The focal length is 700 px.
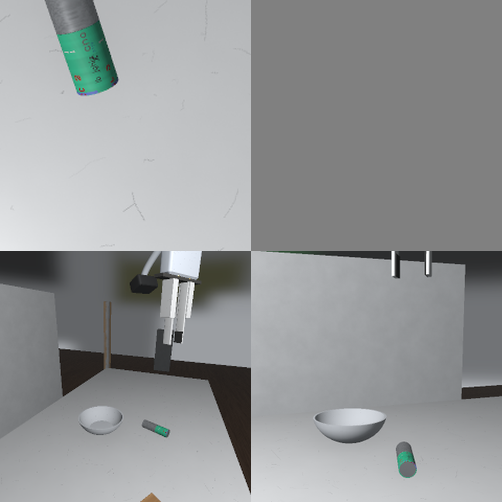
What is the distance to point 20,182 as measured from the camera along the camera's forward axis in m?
0.37

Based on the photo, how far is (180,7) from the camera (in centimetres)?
34.1

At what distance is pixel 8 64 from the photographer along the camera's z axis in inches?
13.54

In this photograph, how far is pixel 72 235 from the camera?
1.248 feet
